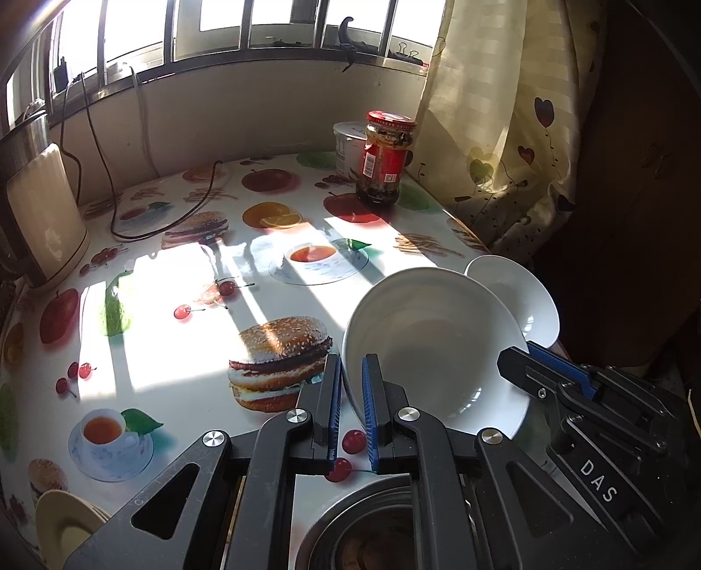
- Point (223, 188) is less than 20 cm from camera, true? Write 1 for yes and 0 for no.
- 0
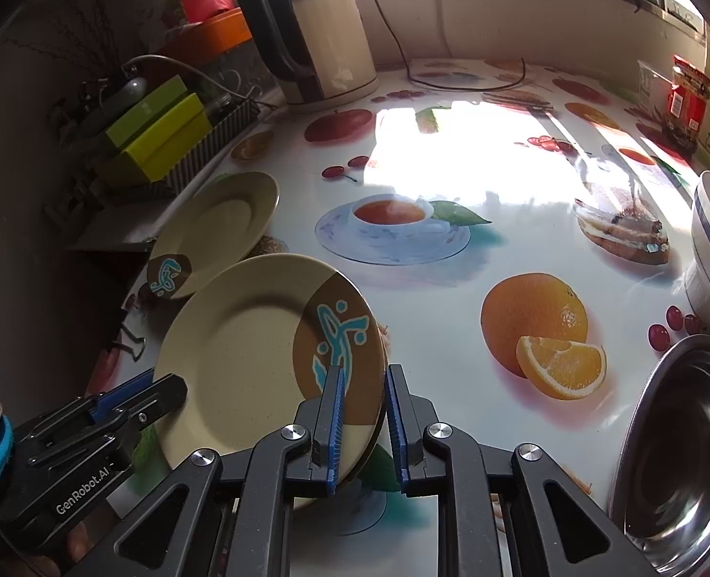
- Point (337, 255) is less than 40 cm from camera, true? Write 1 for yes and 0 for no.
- 1
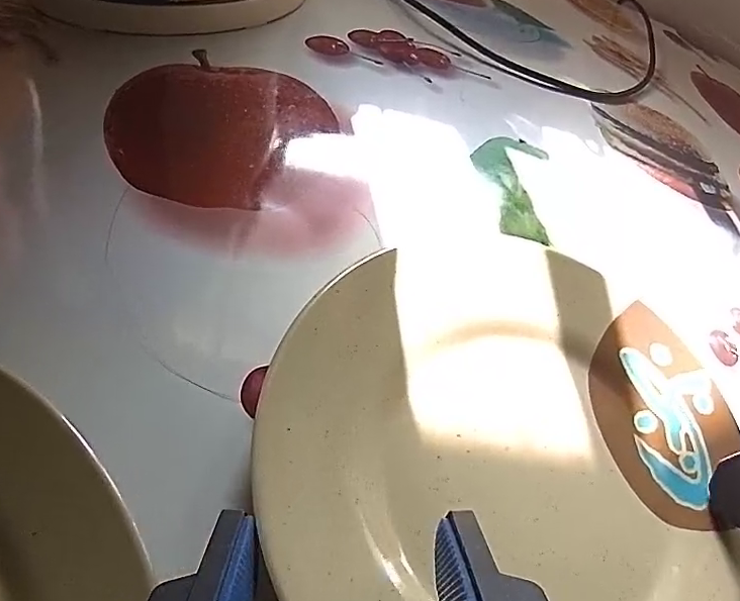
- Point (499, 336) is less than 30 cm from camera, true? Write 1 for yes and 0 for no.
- 1
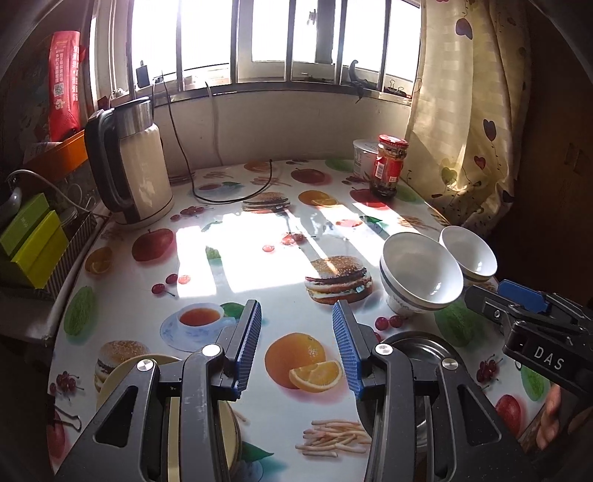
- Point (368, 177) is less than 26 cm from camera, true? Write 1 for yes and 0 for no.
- 0
